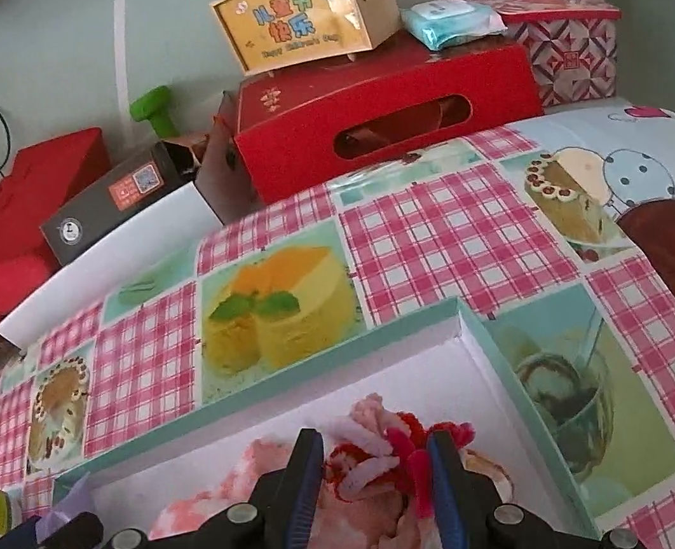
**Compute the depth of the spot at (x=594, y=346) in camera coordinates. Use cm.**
16.1 cm

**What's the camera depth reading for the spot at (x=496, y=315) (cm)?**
19.3 cm

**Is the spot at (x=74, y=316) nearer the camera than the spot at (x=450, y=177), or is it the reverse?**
The spot at (x=450, y=177)

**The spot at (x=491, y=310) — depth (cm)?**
19.6 cm

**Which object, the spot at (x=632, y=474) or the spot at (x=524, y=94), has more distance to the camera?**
The spot at (x=524, y=94)

